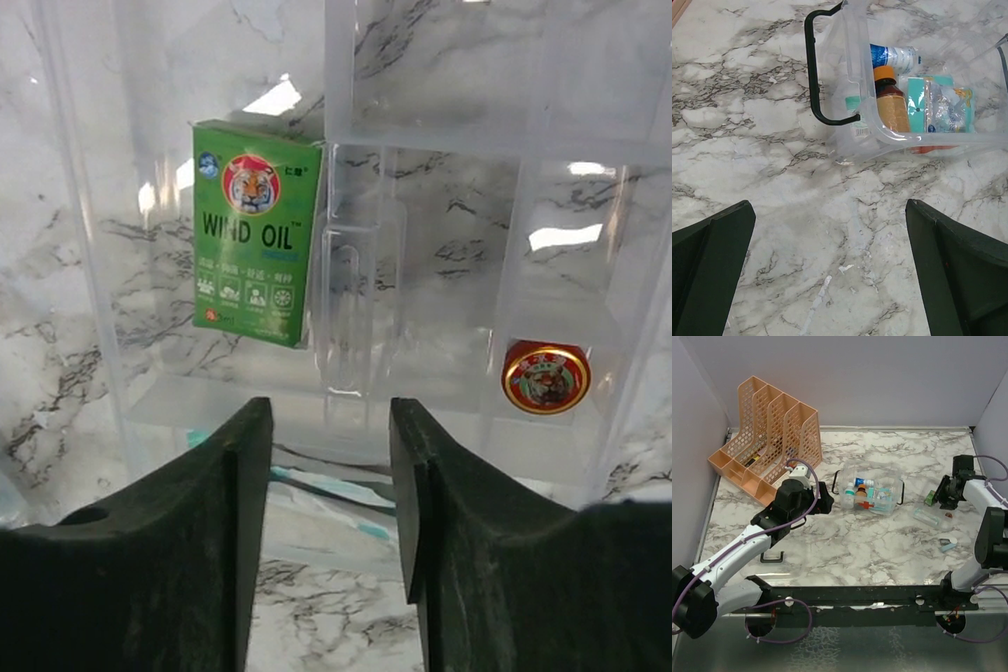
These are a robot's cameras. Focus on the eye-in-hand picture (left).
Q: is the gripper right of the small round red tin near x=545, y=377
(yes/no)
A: No
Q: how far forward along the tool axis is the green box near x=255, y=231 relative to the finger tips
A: About 1.3 in
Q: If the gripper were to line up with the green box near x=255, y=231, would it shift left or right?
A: Left
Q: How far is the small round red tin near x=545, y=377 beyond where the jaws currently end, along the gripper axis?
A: About 0.5 in
